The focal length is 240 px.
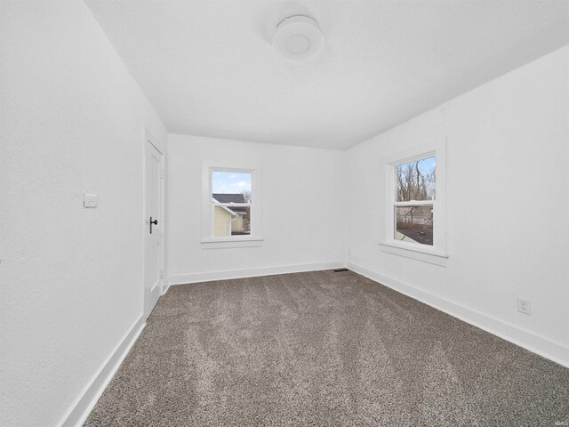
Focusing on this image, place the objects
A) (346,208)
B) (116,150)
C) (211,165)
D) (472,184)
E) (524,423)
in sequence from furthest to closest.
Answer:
(346,208), (211,165), (472,184), (116,150), (524,423)

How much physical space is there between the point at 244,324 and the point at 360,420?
1.39 meters

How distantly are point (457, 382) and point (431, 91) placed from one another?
8.39ft

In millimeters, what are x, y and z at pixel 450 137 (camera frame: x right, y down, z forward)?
(1862, -854, 2643)

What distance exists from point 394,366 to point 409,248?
182 cm

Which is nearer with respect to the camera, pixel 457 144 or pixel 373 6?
pixel 373 6

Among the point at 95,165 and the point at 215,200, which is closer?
the point at 95,165

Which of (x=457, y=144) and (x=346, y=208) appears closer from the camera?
(x=457, y=144)

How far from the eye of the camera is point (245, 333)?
224 cm

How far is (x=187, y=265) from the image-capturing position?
3.76m

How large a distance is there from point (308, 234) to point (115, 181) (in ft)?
10.8

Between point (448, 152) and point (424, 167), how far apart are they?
49cm

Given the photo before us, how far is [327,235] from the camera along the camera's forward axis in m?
4.62

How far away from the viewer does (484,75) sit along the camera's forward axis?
2133mm

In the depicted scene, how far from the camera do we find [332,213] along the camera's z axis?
4.66m

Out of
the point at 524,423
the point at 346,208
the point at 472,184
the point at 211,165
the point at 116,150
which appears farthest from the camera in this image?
the point at 346,208

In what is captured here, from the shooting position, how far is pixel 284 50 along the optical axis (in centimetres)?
164

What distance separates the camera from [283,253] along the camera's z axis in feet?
14.2

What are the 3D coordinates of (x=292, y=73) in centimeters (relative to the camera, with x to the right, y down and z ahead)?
(7, -125, 210)

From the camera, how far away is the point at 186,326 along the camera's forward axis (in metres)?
2.35

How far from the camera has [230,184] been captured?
4113 mm

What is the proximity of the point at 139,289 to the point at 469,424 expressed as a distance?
8.74ft

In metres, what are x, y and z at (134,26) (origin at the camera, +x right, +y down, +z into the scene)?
(-0.99, -1.23, 1.55)
